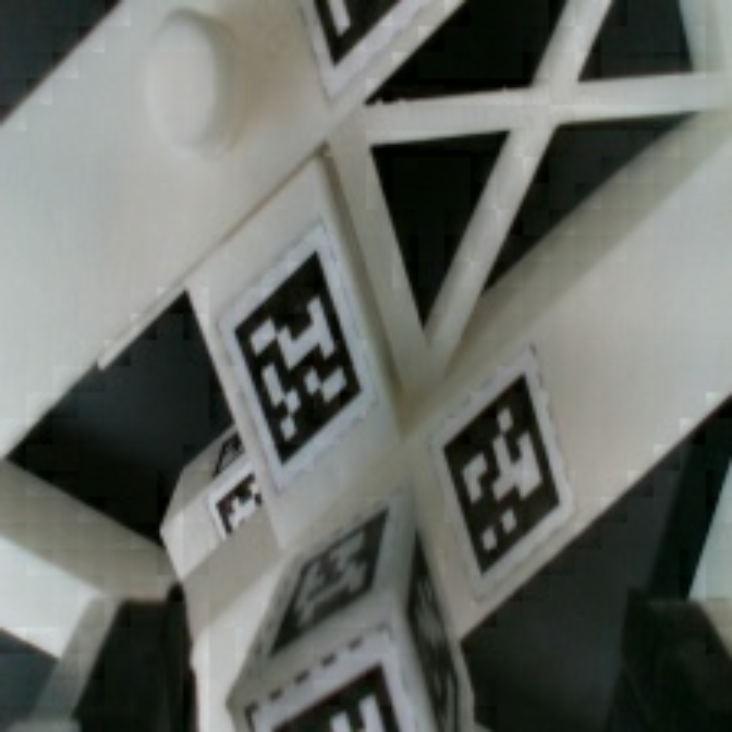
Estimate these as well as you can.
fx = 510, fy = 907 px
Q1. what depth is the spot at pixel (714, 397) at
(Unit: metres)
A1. It's about 0.116 m away.

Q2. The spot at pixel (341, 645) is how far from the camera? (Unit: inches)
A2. Roughly 3.1 in from the viewpoint.

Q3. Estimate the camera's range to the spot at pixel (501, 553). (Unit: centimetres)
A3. Estimated at 11.8 cm.

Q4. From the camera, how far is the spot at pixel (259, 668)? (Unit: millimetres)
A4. 86 mm from the camera.

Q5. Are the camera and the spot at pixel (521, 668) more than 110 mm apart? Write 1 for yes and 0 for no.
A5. 1

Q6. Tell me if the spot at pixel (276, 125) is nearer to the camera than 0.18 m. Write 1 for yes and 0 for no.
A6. 1

